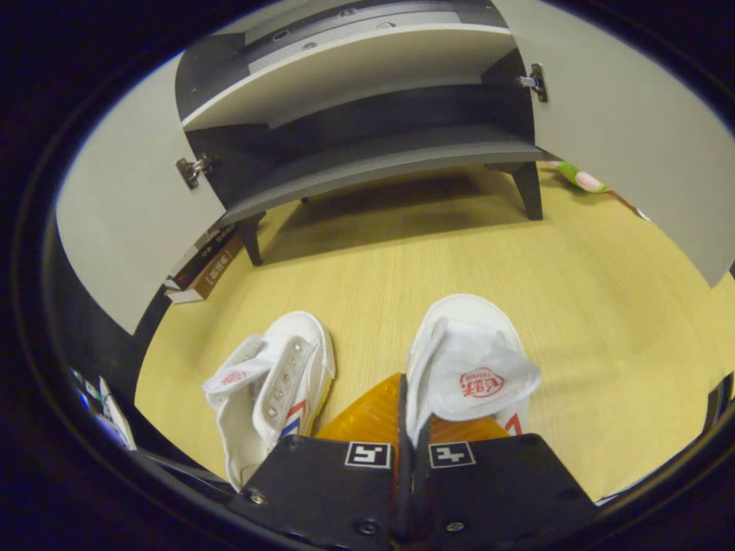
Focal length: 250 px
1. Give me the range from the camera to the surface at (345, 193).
540 millimeters
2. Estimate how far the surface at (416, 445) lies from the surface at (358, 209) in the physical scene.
439 millimeters
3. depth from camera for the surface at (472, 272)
251 millimeters
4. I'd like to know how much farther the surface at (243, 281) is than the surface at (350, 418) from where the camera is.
302 millimeters
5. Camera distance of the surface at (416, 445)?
74 millimeters
